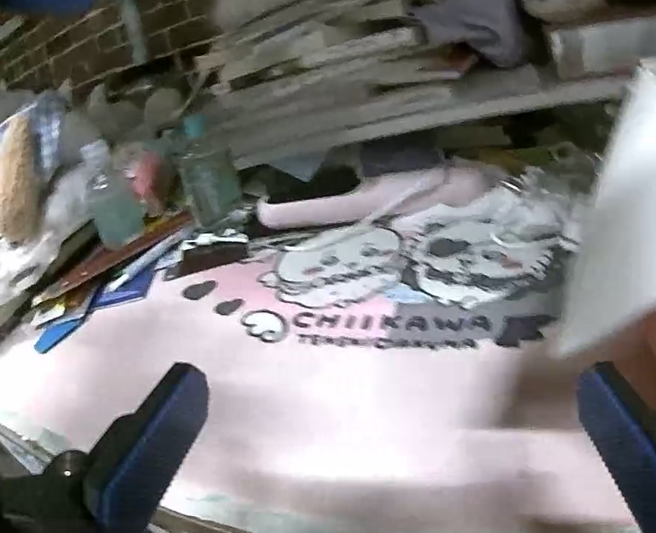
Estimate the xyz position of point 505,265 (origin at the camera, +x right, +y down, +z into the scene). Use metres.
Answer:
(0.117, 0.000, 0.280)

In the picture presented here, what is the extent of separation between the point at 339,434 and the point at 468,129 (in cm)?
33.1

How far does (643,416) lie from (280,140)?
38.2cm

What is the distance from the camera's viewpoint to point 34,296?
36.0 centimetres

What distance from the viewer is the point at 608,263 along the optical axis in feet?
0.364

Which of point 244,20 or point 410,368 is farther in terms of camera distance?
point 244,20

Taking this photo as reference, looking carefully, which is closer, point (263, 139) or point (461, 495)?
point (461, 495)

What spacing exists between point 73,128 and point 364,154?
0.974 feet

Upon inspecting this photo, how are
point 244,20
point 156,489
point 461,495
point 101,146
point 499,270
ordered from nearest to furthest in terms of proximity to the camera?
point 156,489
point 461,495
point 499,270
point 101,146
point 244,20

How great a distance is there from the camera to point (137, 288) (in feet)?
1.193

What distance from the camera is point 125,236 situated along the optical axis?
0.405 metres

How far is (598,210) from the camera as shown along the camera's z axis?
0.143m

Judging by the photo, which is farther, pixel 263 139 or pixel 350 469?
pixel 263 139

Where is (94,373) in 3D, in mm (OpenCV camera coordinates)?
(-167, 76, 281)

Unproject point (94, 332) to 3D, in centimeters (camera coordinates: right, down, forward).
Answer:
(-18.8, 5.4, 32.2)

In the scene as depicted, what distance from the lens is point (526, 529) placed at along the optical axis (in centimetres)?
13.8

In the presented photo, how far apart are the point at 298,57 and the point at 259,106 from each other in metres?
0.066

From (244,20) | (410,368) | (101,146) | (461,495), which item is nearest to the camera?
(461,495)

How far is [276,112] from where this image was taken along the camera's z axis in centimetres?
42.4

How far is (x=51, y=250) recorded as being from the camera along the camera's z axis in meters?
0.356

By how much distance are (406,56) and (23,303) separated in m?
0.438

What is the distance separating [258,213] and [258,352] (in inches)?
6.15

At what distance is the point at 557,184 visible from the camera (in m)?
0.333
